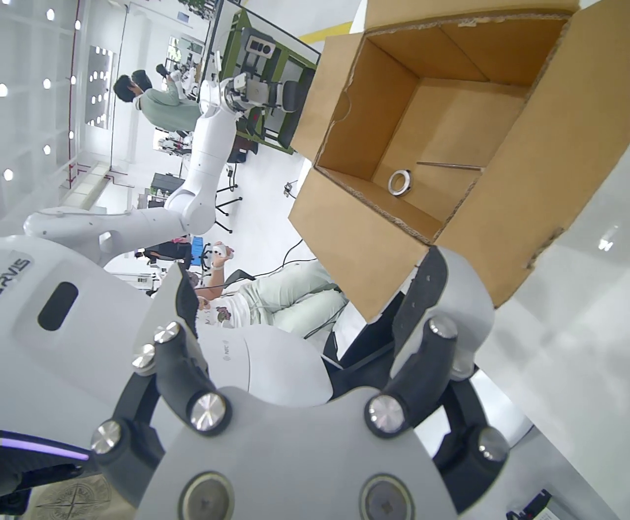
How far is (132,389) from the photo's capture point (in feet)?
0.230

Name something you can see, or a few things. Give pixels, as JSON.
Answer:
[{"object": "ring", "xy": [400, 181]}]

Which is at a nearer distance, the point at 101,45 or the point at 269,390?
the point at 269,390

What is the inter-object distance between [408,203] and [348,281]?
0.220 m

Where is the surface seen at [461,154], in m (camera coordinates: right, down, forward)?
(0.254, -0.155, 0.370)

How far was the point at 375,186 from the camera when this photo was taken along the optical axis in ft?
1.629

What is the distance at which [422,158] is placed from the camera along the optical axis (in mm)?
432

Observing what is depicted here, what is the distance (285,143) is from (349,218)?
2038mm

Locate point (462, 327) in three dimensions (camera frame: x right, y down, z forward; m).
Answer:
(0.051, 0.025, 0.074)

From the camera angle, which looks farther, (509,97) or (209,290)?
(209,290)

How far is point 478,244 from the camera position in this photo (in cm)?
17.9

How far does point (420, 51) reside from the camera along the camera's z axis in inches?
12.90

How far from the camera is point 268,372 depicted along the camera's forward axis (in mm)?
396

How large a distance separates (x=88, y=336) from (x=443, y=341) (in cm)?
35.1

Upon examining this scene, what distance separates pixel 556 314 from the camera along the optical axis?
263mm

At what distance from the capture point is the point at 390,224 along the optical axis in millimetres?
296

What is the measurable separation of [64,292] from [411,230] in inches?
16.33

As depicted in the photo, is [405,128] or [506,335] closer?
[506,335]
